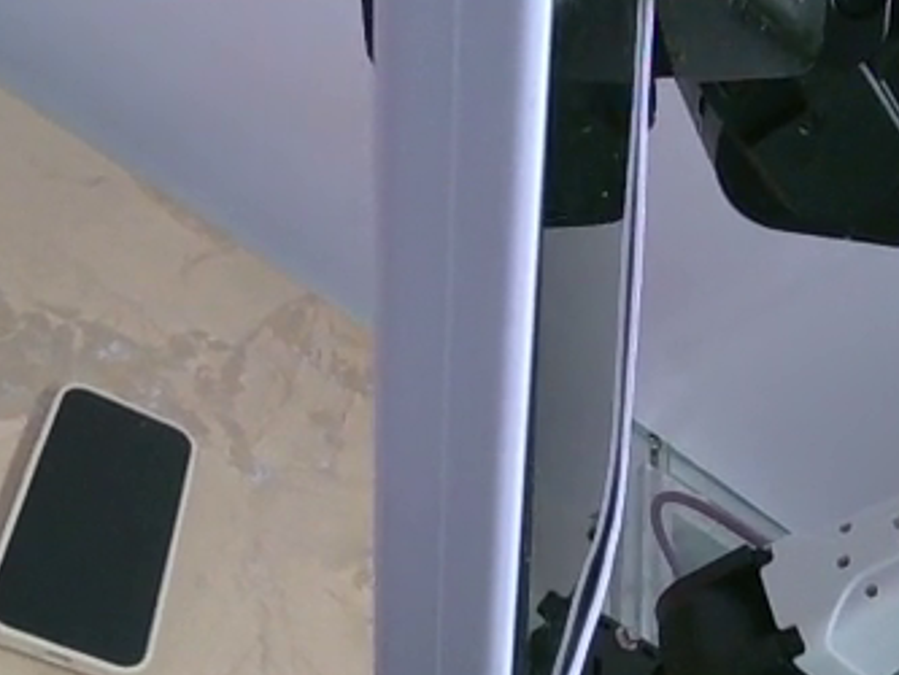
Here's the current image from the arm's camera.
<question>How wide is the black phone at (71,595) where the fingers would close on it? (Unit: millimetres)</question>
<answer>It measures about 73mm.</answer>
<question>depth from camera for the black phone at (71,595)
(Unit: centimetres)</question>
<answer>Somewhere near 44.8cm.</answer>
